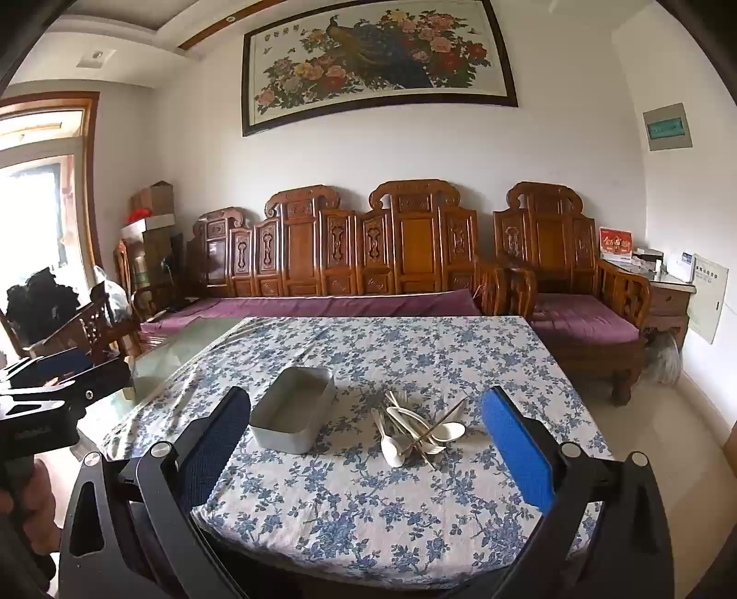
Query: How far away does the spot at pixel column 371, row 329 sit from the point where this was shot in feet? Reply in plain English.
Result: It's roughly 3.0 feet from the lens.
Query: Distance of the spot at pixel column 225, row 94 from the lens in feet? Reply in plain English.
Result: The depth is 4.9 feet.
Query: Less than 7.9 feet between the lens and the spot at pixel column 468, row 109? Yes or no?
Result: Yes
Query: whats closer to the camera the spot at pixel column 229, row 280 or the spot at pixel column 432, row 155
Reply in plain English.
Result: The spot at pixel column 432, row 155, by the look of it.
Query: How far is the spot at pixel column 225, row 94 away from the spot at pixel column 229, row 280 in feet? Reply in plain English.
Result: Roughly 4.9 feet.
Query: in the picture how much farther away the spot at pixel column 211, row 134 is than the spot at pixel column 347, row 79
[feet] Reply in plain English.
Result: It's 1.0 feet deeper.
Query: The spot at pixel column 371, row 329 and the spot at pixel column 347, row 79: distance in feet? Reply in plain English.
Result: Best guess: 5.2 feet.
